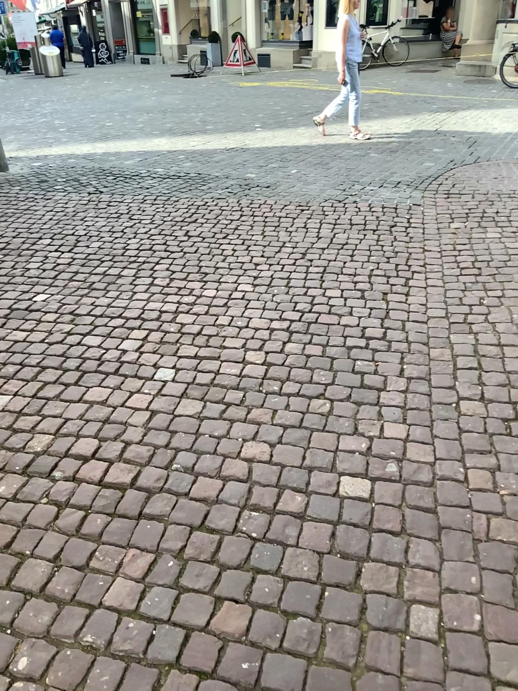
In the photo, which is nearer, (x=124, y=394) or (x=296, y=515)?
(x=296, y=515)

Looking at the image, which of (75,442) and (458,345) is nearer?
(75,442)

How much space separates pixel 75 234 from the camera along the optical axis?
4.43m

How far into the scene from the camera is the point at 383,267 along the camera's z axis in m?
3.73

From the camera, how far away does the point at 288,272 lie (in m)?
3.69

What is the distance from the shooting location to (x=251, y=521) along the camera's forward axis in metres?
1.87

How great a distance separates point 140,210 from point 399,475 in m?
3.65

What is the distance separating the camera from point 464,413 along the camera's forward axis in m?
2.31

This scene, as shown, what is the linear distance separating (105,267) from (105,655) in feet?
9.07

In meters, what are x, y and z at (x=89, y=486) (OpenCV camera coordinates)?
(-0.60, 0.52, 2.02)

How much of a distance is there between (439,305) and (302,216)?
1878 millimetres

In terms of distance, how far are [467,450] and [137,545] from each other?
1.22 metres

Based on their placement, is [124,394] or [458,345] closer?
[124,394]

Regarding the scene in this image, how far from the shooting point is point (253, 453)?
216 cm

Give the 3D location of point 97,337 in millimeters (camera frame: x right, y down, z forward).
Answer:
(-845, -3, 2988)

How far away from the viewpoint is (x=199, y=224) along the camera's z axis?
4.60m

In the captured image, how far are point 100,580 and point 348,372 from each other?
1.41 meters

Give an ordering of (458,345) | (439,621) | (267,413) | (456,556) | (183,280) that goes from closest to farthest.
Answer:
(439,621) → (456,556) → (267,413) → (458,345) → (183,280)

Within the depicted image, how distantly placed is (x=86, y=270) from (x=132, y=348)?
1.18 meters

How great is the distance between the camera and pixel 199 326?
10.1 ft

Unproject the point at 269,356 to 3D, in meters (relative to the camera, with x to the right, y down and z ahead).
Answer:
(0.06, 0.09, 2.78)

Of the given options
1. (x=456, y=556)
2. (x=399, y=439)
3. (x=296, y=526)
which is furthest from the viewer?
(x=399, y=439)

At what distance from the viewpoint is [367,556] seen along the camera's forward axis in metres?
1.73
